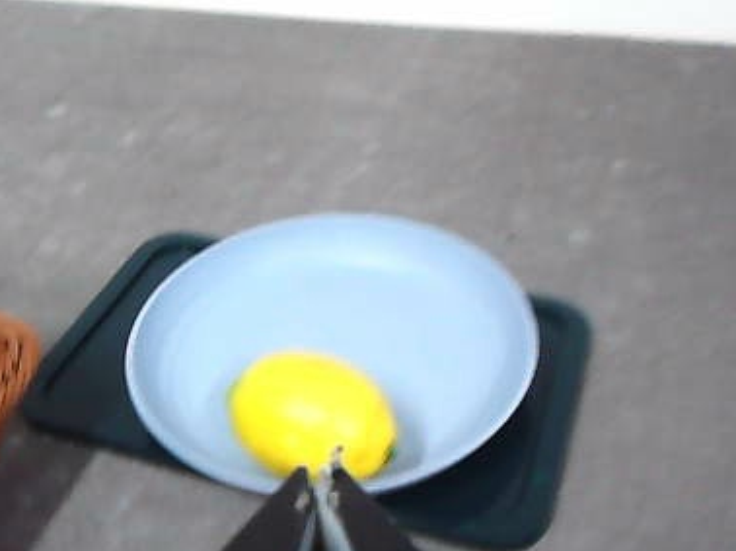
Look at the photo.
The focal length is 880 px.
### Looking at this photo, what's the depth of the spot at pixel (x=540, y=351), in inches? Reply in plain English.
The spot at pixel (x=540, y=351) has a depth from the camera of 17.7 in.

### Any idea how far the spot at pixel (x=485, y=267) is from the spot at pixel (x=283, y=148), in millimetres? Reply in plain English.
The spot at pixel (x=283, y=148) lies at a distance from the spot at pixel (x=485, y=267) of about 219 mm.

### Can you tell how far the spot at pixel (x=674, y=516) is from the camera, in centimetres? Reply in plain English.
From the viewpoint of this photo, the spot at pixel (x=674, y=516) is 37.5 cm away.

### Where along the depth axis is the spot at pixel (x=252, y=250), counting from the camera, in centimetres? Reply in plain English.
The depth of the spot at pixel (x=252, y=250) is 48.4 cm.

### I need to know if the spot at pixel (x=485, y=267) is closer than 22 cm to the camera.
No

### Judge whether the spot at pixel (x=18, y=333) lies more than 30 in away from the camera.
No

